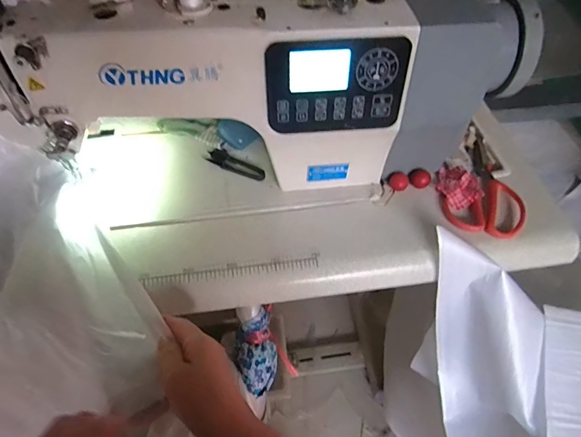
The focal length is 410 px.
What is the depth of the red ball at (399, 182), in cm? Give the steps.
Edge pixels: (387, 181), (409, 181)
True span ≈ 3.0 cm
Apparent span = 409 - 387 = 22 px
Distance from the camera = focal length × true span / apparent span = 410 × 3.0 / 22 = 55.9 cm
